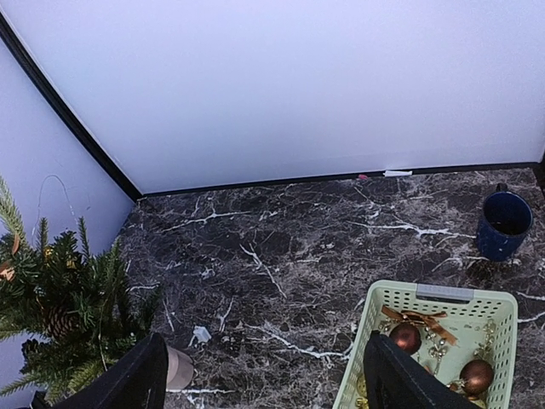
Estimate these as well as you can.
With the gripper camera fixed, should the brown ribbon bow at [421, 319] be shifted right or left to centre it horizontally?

Left.

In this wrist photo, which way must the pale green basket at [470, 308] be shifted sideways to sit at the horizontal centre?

Left.

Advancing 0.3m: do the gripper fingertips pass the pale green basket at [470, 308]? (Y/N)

Y.

